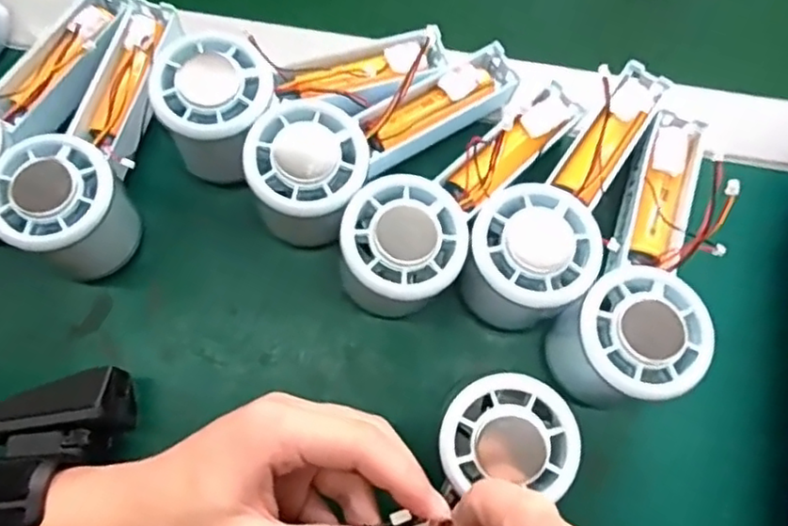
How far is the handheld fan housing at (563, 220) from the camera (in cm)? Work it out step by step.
Opposite edges: (667, 83), (460, 296)
Actual span ≈ 14.8 cm
Span in pixels = √((667 - 460)² + (296 - 83)²) = 297 px
Focal length ≈ 640 px
Depth = focal length · actual span / span in pixels = 640 · 14.8 / 297 = 31.9 cm
